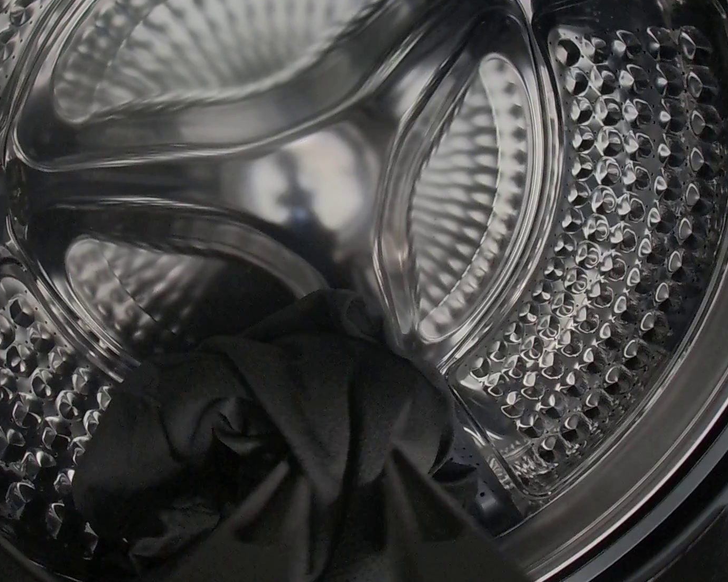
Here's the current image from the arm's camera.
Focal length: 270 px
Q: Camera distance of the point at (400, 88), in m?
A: 0.161
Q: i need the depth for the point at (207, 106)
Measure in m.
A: 0.134
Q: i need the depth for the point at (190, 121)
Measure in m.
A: 0.135
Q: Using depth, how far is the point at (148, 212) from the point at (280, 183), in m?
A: 0.098
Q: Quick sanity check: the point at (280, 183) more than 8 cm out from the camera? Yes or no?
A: Yes.
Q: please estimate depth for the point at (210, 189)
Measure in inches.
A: 6.1
